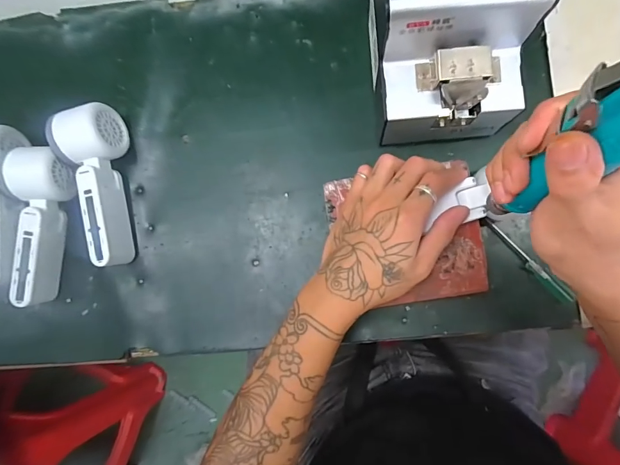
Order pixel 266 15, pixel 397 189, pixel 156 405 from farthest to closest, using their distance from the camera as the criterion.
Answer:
pixel 156 405 → pixel 266 15 → pixel 397 189

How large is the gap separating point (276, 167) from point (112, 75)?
0.732 ft

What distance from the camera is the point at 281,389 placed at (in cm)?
32.5

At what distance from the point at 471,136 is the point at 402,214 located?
0.143 meters

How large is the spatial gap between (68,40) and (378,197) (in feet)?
1.372

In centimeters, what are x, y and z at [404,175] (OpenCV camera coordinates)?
(8.2, -4.9, 31.4)

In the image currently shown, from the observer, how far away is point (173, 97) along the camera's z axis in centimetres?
43.7

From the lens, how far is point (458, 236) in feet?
1.164

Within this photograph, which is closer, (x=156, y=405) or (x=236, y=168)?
(x=236, y=168)

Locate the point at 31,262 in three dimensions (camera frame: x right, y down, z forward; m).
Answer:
(-0.286, 0.032, 0.400)

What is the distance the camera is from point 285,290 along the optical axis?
41.0cm

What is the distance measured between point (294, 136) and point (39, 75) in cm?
32.7

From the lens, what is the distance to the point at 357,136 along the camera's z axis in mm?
411

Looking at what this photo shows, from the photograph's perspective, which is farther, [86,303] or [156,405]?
[156,405]

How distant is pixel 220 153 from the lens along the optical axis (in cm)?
42.9

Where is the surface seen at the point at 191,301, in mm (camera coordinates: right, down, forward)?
(-130, 77, 417)

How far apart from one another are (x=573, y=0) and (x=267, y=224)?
0.413 metres

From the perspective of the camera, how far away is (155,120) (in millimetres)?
436

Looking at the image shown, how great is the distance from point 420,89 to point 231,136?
0.703 feet

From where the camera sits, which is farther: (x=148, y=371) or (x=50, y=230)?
(x=148, y=371)

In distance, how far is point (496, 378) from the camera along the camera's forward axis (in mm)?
500

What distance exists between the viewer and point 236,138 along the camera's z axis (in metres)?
0.427

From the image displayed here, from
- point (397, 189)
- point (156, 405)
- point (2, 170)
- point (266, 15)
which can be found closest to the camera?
point (397, 189)
